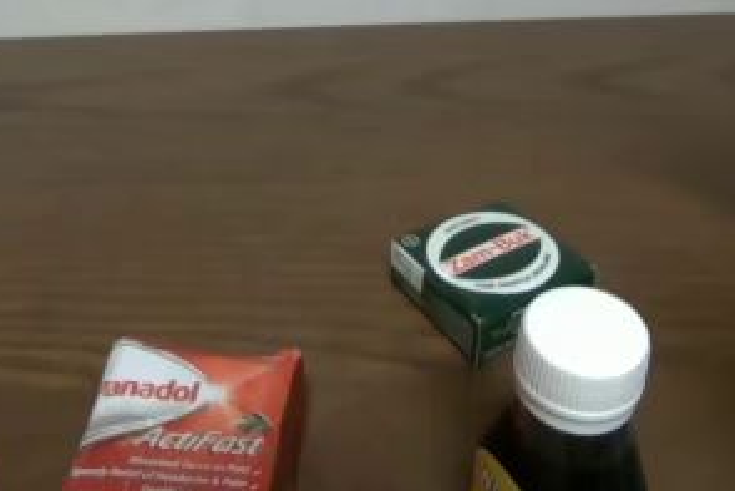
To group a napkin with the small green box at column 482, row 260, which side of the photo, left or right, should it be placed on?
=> Right
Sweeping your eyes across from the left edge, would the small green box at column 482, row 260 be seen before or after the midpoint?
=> After
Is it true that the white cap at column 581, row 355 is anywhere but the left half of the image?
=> Yes
